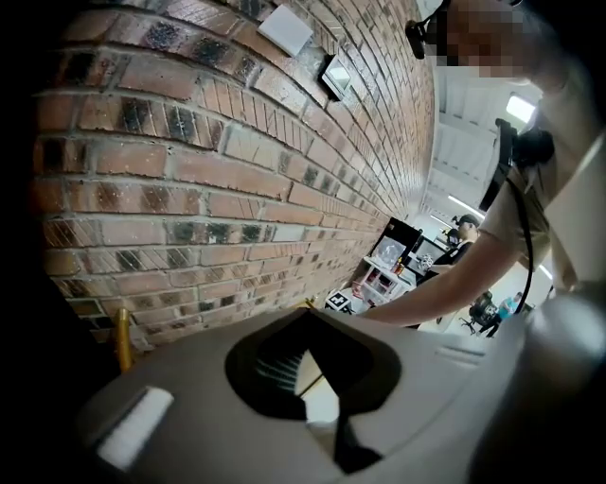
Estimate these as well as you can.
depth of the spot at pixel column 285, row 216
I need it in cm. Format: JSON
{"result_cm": 37.4}
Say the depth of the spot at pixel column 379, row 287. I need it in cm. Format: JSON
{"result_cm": 134.2}
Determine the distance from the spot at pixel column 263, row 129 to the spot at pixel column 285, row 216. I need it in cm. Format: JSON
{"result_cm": 21.0}
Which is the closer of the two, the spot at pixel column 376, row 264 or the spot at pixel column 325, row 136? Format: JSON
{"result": "spot at pixel column 325, row 136"}
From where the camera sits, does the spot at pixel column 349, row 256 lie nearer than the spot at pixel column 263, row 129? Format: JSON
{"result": false}
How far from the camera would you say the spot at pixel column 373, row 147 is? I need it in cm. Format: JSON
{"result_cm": 47.1}
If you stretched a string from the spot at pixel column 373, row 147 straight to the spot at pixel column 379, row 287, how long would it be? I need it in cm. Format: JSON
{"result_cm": 131.5}
